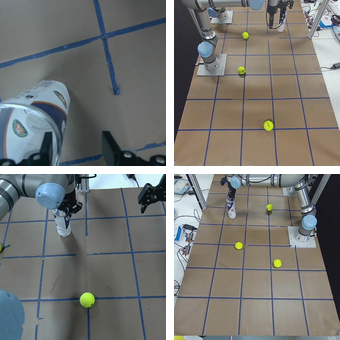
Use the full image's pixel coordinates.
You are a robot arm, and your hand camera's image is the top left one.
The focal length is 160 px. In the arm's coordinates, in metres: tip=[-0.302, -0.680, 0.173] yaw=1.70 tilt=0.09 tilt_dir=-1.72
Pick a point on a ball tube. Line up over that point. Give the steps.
Ball tube: pixel (39, 103)
Spot straight below the gripper: (78, 104)
Gap right in the image ≈ -0.041 m
Gap up in the image ≈ 0.034 m
Image right, in the arm's axes = (cos(yaw), sin(yaw)) = (cos(1.70), sin(1.70)) = (-0.129, 0.992)
Image up, in the arm's axes = (-sin(yaw), cos(yaw)) = (-0.992, -0.129)
Move = gap right · image right + gap up · image up = -0.041 · (-0.129, 0.992) + 0.034 · (-0.992, -0.129) = (-0.028, -0.045) m
Target = tip + move = (-0.302, -0.680) + (-0.028, -0.045) = (-0.330, -0.725) m
Distance to move = √((-0.028)² + (-0.045)²) = 0.053 m
Lined up to begin with (within 0.02 m)? 0.053 ≥ 0.02, so no
